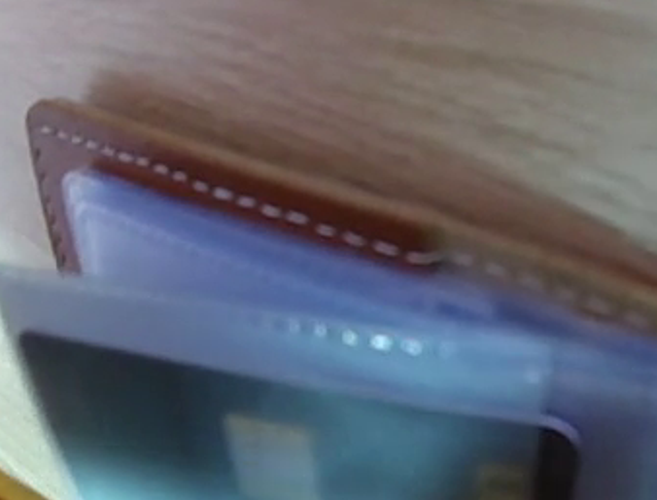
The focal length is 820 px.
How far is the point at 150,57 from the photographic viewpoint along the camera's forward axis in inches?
3.26

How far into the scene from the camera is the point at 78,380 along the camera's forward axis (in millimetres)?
74

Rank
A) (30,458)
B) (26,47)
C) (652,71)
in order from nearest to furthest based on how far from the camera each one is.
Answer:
(652,71)
(26,47)
(30,458)

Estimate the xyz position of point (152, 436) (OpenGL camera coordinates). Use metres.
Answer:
(-0.017, -0.017, -0.076)

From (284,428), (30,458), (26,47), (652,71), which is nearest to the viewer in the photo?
(652,71)

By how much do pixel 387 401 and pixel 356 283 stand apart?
0.01 meters

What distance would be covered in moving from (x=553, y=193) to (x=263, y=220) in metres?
0.03

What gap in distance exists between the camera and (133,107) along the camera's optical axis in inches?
3.50

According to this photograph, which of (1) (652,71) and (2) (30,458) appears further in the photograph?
(2) (30,458)

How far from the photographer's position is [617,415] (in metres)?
0.06

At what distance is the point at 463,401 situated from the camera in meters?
0.06

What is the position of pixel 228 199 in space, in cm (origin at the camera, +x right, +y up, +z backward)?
(-1.0, 0.5, -8.0)

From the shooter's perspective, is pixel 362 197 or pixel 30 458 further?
pixel 30 458

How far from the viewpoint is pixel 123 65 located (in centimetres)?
8.7

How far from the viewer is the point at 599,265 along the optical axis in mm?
59

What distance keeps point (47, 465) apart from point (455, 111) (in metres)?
0.15

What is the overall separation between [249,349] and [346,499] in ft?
0.06

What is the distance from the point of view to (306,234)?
75mm

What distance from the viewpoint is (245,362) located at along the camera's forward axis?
6.9 centimetres

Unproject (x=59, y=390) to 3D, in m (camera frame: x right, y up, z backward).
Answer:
(-0.027, -0.013, -0.076)

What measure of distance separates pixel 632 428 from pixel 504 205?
20mm

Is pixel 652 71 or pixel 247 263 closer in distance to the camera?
pixel 652 71
